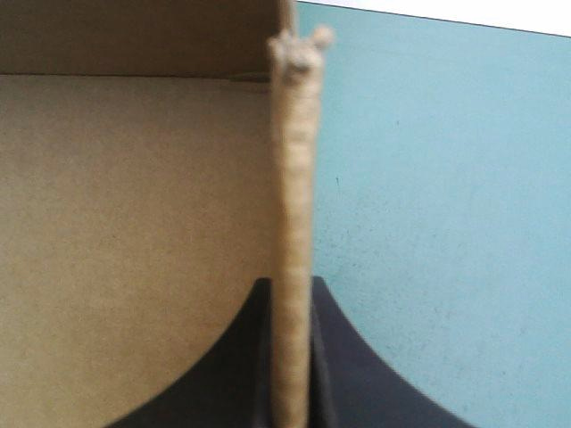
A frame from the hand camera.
- Report the depth value at the point at x=496, y=91.
- 451 mm
- How far from the camera would you say the point at x=395, y=277 is?
- 401 mm
- Report the point-to-point distance between the point at x=569, y=219 and the point at x=424, y=292.
- 148 mm
- Report the point-to-point distance between the point at x=246, y=308 and the point at x=343, y=144.
- 368 mm
- i need the depth for the point at x=343, y=144
- 451 mm
- Looking at this photo, what's the depth of the point at x=457, y=252?
- 402 mm
